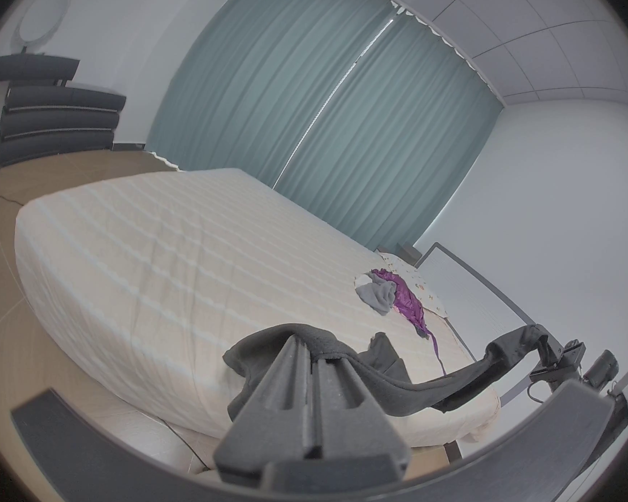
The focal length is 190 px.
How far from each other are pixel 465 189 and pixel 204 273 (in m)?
2.386

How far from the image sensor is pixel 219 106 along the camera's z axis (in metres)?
1.415

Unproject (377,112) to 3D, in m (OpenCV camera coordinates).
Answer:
(0.615, -1.323, 1.467)

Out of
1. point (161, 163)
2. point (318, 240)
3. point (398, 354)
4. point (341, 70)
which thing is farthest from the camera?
point (161, 163)

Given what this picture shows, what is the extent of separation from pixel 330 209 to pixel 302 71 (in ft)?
4.589

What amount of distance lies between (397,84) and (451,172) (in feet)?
3.632

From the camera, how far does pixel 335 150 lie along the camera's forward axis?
164.2 centimetres

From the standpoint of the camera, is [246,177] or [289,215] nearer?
[289,215]

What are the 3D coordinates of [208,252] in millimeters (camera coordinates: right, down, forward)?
(-287, 6, 470)

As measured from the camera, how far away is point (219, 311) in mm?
356

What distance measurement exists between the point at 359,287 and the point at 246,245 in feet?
1.695

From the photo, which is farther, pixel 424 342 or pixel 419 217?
pixel 419 217

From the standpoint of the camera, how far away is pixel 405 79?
130.0cm

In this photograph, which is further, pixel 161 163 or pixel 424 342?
pixel 161 163

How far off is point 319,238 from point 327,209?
845mm

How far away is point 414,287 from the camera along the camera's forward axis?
1224mm

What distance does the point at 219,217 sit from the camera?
64.4 centimetres

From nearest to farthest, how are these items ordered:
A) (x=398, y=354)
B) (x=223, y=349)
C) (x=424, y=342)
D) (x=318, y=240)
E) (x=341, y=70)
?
(x=223, y=349) → (x=398, y=354) → (x=424, y=342) → (x=318, y=240) → (x=341, y=70)

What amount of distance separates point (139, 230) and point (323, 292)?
58.5 centimetres

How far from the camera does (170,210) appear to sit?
493 mm

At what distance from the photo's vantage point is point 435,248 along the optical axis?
5.585ft

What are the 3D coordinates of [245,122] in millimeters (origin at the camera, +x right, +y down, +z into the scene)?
(-663, -1233, 1505)

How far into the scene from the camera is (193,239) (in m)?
0.468
